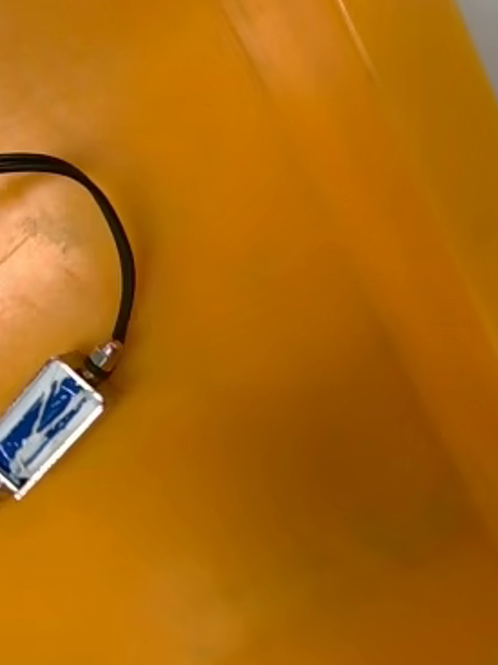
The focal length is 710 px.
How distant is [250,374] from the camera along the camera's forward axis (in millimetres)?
174

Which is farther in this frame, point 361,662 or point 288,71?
point 361,662

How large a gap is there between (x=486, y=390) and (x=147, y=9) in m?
0.107

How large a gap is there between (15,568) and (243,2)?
5.67 inches

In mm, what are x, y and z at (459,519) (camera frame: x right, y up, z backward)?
(57, -50, -187)

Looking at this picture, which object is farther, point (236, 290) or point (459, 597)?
point (459, 597)

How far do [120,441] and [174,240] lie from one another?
5.1cm

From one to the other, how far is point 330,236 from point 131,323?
2.02 inches

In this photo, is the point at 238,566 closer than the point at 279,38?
No

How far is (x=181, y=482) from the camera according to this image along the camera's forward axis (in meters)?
0.178

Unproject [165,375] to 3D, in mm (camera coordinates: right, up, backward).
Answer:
(-20, -11, -172)

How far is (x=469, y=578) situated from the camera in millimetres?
191

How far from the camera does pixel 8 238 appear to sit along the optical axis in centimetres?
16.3

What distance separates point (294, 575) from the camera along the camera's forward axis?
0.611ft

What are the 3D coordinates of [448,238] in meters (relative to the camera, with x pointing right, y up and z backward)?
(0.029, 0.014, -0.104)

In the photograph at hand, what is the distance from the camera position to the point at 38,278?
165mm

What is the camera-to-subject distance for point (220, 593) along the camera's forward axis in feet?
0.609

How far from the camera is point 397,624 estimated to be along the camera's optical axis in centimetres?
19.2

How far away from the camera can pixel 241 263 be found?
16.8 centimetres

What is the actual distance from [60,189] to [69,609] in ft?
0.347

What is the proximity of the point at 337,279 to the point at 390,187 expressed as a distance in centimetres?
6.1
